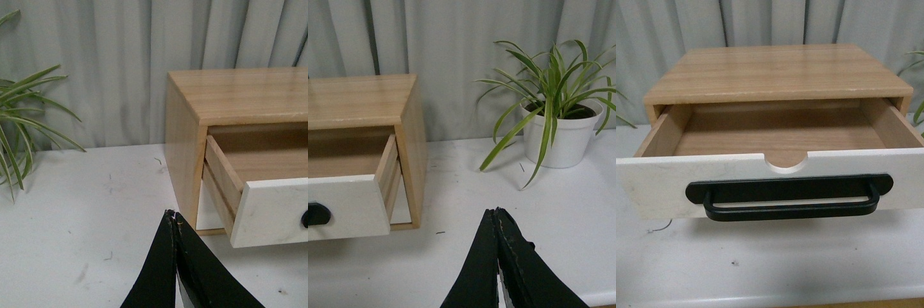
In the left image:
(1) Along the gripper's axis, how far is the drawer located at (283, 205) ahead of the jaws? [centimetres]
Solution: 9.6 cm
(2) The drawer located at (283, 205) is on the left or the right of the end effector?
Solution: right
